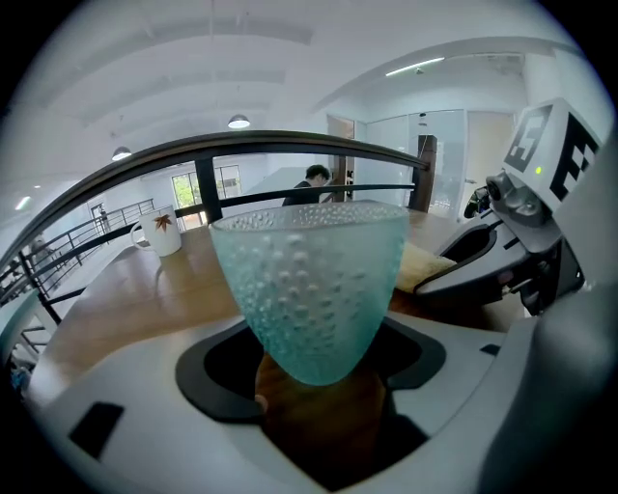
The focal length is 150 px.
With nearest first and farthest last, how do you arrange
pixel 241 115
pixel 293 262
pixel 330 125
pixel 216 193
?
pixel 293 262
pixel 216 193
pixel 241 115
pixel 330 125

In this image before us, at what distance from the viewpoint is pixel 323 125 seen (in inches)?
106.33

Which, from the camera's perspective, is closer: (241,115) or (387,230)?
(387,230)

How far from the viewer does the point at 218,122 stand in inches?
119.43

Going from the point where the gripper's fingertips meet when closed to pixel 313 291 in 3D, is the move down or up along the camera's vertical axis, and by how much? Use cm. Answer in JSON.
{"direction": "up", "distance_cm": 3.9}

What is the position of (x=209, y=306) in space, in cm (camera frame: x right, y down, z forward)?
(-10.7, 6.7, 13.0)

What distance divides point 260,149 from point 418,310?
0.59 meters

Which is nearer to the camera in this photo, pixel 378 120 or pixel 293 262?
pixel 293 262

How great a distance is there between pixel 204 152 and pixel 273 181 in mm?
1533

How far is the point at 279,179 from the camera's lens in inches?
72.67

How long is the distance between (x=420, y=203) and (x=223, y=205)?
5.097 ft

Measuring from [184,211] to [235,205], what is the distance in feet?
0.60

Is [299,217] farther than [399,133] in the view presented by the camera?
No

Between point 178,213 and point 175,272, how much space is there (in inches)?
14.15

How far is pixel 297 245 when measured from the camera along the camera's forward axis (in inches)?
1.43

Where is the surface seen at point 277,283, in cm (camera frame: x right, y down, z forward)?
(-0.9, 1.2, 4.1)

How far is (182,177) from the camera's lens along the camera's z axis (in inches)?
148.81

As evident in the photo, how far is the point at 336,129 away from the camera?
295.6 cm

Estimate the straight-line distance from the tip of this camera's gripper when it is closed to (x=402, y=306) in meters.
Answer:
0.08

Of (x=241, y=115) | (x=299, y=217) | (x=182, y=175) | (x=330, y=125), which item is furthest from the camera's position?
(x=182, y=175)

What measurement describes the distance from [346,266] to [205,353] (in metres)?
0.06

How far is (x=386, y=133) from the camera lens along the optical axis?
2918mm

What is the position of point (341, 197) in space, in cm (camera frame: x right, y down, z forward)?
(53.2, -77.9, 238.1)

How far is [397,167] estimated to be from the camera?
299.0 centimetres

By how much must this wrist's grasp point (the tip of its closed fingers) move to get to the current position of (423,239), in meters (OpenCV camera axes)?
(0.226, -0.060, 0.147)

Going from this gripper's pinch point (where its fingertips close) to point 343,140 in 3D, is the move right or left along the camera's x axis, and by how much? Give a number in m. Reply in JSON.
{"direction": "right", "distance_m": 0.144}

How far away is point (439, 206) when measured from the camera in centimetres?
261.0
